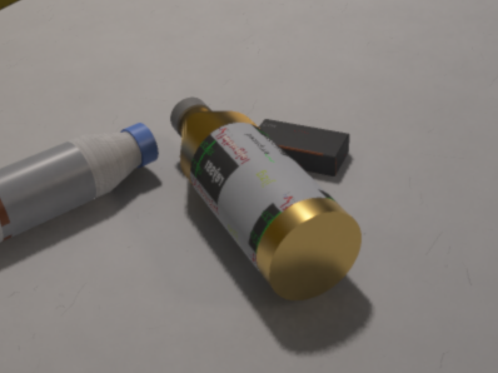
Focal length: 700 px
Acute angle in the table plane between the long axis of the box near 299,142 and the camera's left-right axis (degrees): 23
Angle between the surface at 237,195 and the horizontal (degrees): 52
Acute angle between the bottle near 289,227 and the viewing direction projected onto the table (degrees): 25
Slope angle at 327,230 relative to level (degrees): 90
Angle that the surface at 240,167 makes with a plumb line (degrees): 63
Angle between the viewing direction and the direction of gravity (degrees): 55
